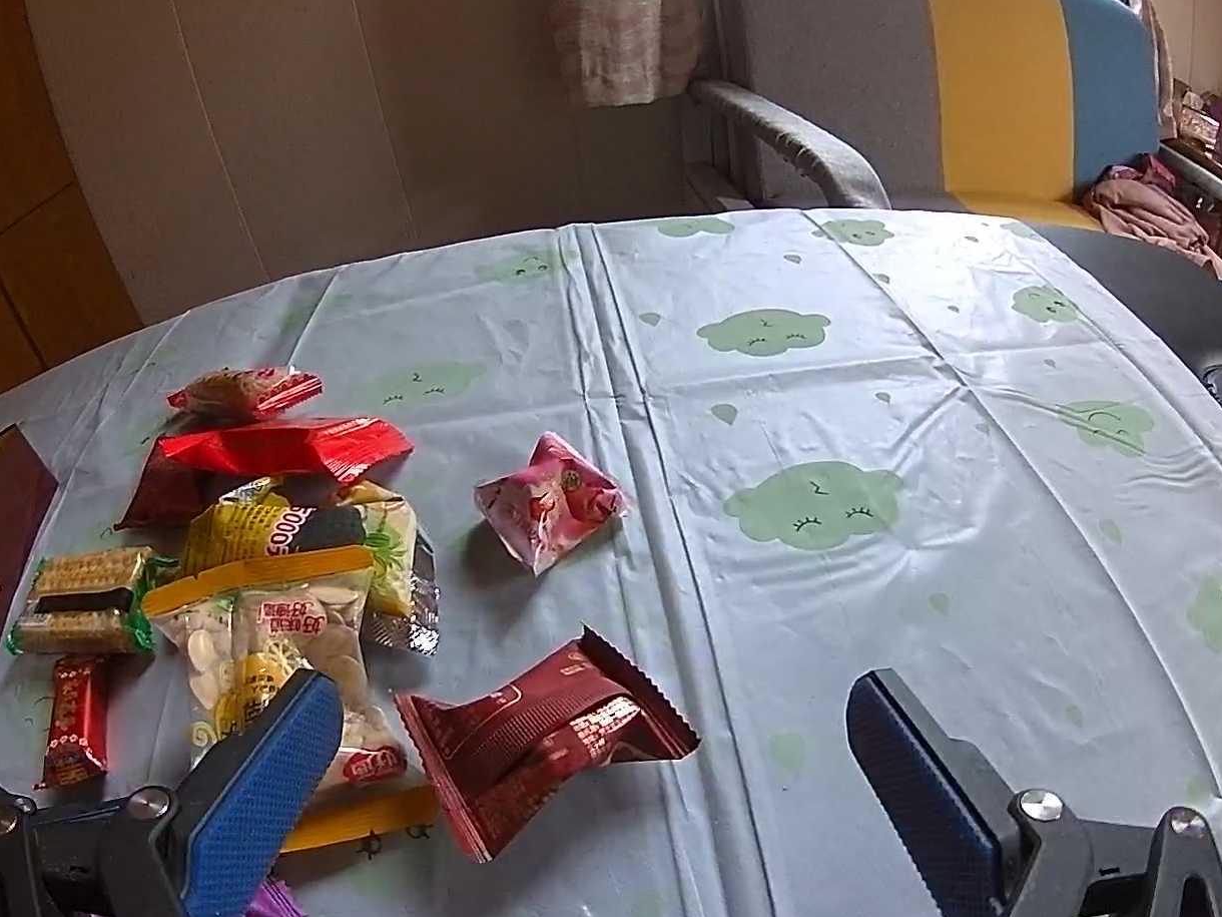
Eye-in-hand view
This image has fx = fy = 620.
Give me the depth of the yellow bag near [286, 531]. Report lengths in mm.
Somewhere near 193 mm.

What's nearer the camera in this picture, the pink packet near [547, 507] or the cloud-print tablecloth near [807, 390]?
The pink packet is closest.

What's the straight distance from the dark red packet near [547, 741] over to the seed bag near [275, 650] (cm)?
Just about 8 cm.

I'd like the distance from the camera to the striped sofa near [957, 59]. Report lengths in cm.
Somewhere near 77 cm.

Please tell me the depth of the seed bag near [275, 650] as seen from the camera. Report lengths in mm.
156 mm or so.

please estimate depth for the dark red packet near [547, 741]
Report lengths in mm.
138 mm or so.

